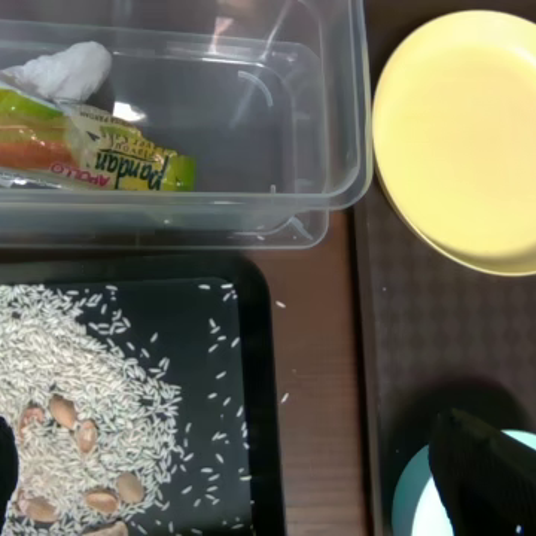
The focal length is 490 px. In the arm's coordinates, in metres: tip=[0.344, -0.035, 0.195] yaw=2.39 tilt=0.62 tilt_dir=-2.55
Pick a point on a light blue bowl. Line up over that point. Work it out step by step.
Light blue bowl: at (428, 514)
Going straight down, the gripper lands at: (161, 373)
Gap right in the picture ≈ 0.161 m
Gap up in the picture ≈ -0.083 m
Picture right, in the arm's axes = (cos(yaw), sin(yaw)) = (cos(2.39), sin(2.39)) = (-0.731, 0.683)
Picture up, in the arm's axes = (-sin(yaw), cos(yaw)) = (-0.683, -0.731)
Move = gap right × picture right + gap up × picture up = 0.161 × (-0.731, 0.683) + (-0.083) × (-0.683, -0.731) = (-0.061, 0.171) m
New position = tip + move = (0.344, -0.035) + (-0.061, 0.171) = (0.283, 0.136) m
Distance to move = √((-0.061)² + 0.171²) = 0.182 m
Lined up before moving (within 0.02 m)? 0.182 ≥ 0.02, so no
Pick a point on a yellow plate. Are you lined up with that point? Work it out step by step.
Yellow plate: at (498, 148)
Going straight down, the gripper lands at: (161, 373)
Gap right in the picture ≈ 0.234 m
Gap up in the picture ≈ 0.158 m
Picture right, in the arm's axes = (cos(yaw), sin(yaw)) = (cos(2.39), sin(2.39)) = (-0.731, 0.683)
Picture up, in the arm's axes = (-sin(yaw), cos(yaw)) = (-0.683, -0.731)
Move = gap right × picture right + gap up × picture up = 0.234 × (-0.731, 0.683) + 0.158 × (-0.683, -0.731) = (-0.279, 0.044) m
New position = tip + move = (0.344, -0.035) + (-0.279, 0.044) = (0.065, 0.009) m
Distance to move = √((-0.279)² + 0.044²) = 0.282 m
Lined up (within 0.02 m)? 0.282 ≥ 0.02, so no
